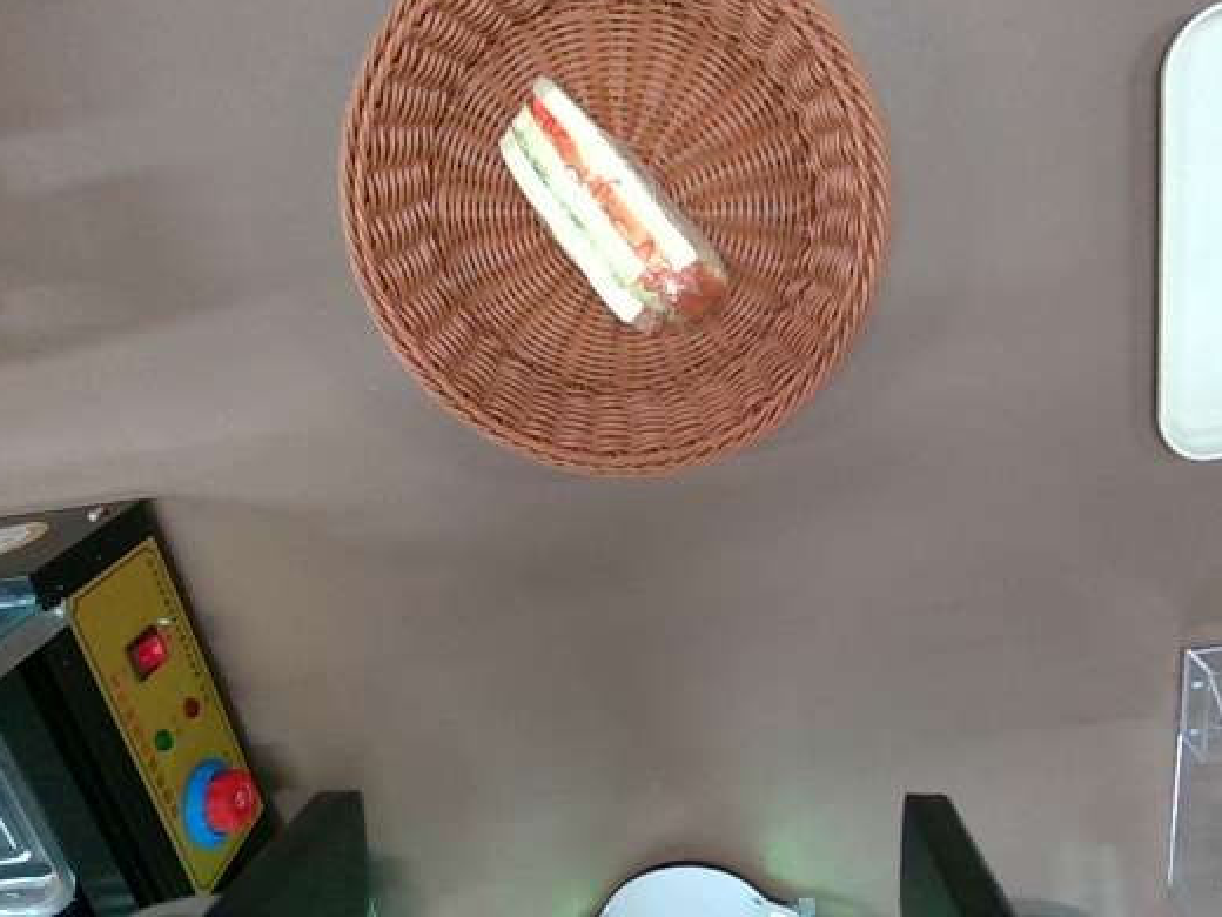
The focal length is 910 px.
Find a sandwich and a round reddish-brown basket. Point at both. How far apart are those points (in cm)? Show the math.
Sandwich: at (614, 203), depth ≈ 44.2 cm
Round reddish-brown basket: at (433, 337), depth ≈ 52.7 cm
Difference in the image plane ≈ 12.3 cm
Depth difference = 52.7 − 44.2 = 8.5 cm
Straight-line distance = √(difference in the image plane² + depth difference²) = √(12.3² + 8.5²) = 15.0 cm
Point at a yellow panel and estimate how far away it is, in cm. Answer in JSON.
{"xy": [153, 704], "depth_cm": 58.1}
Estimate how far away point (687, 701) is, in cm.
67.5
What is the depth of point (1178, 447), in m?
0.589
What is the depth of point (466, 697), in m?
0.673
